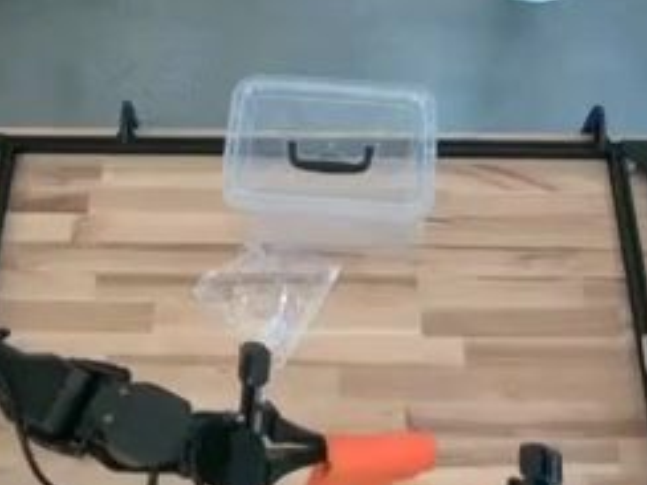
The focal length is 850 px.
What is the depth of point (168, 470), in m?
0.723
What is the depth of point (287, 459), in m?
0.749
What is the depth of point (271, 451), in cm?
77.7
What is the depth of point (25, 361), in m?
0.705
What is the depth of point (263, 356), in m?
0.723
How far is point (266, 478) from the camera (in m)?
0.740
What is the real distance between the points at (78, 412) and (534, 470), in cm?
39.6
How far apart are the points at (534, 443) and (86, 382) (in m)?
0.394
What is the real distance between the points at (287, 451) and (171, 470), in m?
0.112
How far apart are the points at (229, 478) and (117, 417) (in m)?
0.101
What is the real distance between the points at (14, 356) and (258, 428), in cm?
21.6
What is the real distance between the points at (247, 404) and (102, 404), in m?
0.148
